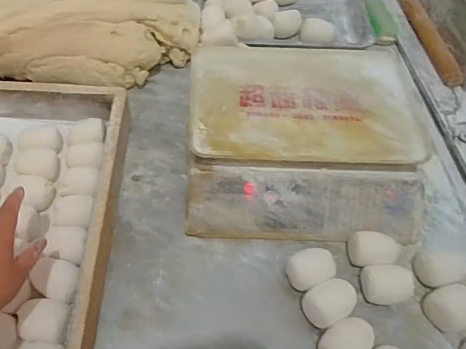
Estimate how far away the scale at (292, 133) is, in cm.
66.4
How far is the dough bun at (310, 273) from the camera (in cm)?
57.3
